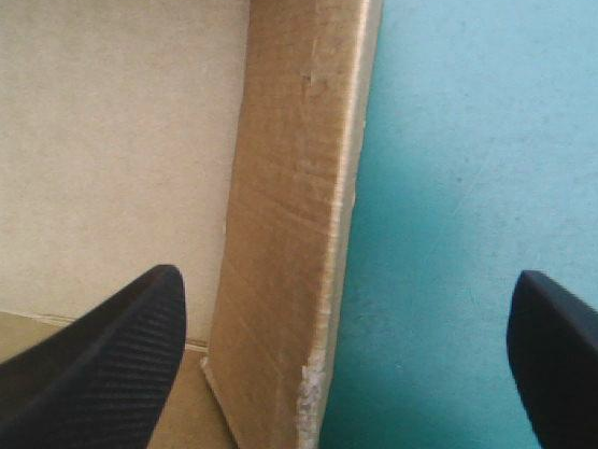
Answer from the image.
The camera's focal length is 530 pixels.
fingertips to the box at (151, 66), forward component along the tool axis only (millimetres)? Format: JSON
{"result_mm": 153}

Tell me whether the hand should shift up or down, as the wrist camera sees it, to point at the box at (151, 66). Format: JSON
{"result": "up"}

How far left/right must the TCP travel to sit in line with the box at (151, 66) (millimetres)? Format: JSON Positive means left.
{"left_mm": 93}

